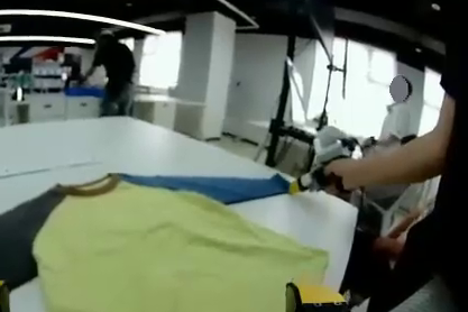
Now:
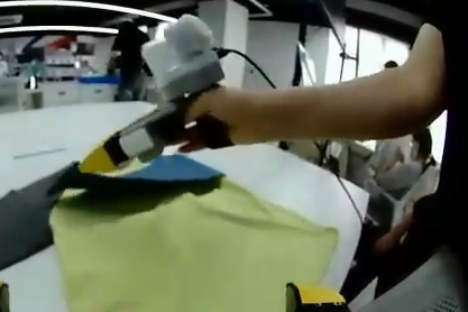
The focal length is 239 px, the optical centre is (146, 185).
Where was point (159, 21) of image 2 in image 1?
[147, 34]
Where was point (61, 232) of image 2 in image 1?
[45, 263]
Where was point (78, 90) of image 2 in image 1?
[64, 103]
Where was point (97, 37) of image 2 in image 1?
[84, 49]
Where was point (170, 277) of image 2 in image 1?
[158, 310]
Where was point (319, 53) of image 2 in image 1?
[306, 65]
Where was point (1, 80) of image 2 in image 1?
out of view
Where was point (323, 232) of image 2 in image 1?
[313, 255]
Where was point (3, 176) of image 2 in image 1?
out of view
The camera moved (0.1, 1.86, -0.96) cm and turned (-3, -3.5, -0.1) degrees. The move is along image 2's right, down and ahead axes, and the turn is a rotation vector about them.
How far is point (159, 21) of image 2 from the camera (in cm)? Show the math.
Same point in image 1: (147, 34)
Lens distortion: too large to triangulate
Depth ≈ 503.1 cm
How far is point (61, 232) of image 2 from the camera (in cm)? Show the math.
Same point in image 1: (45, 263)
Lens distortion: too large to triangulate
Depth ≈ 25.7 cm
